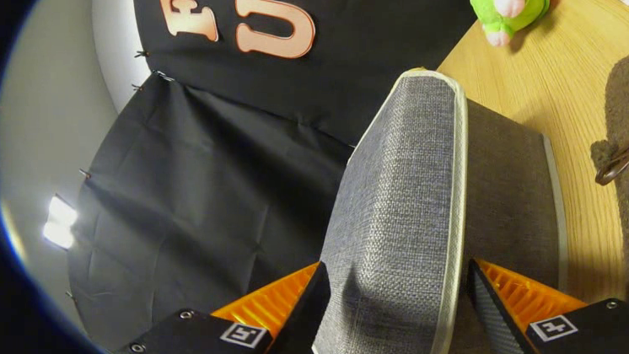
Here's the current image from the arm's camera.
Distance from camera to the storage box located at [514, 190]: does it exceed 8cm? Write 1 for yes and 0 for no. 1
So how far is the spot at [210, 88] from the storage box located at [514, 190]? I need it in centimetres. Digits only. 137.2
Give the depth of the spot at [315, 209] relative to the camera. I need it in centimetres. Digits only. 108.5
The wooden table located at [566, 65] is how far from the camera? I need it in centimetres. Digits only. 18.7
